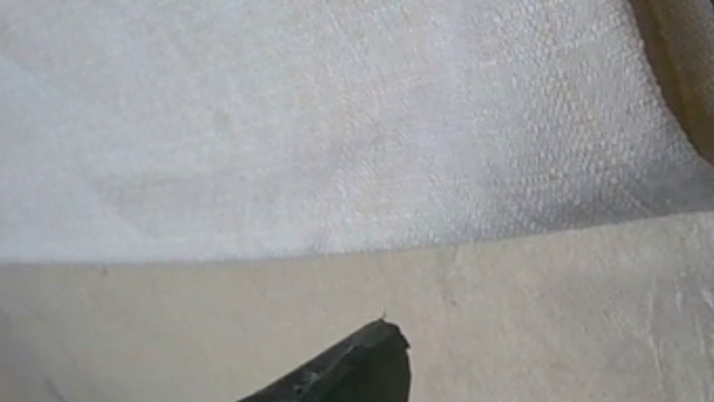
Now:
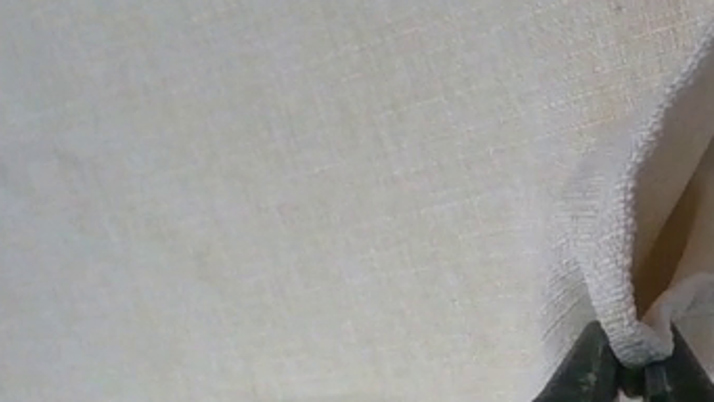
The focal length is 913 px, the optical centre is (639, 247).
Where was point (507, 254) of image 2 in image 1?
out of view
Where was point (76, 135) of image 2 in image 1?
out of view
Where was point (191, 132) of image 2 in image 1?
out of view
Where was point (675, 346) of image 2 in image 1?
on the gripper
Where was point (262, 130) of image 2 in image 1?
out of view
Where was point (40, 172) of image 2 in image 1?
out of view
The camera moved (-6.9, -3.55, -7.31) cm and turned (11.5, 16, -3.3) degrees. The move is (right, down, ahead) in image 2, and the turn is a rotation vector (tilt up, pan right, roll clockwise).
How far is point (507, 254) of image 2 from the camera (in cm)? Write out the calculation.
In image 1: out of view, so can't triangulate
Estimated depth: about 22.7 cm
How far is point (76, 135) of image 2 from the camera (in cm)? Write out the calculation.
In image 1: out of view, so can't triangulate
Estimated depth: about 25.9 cm
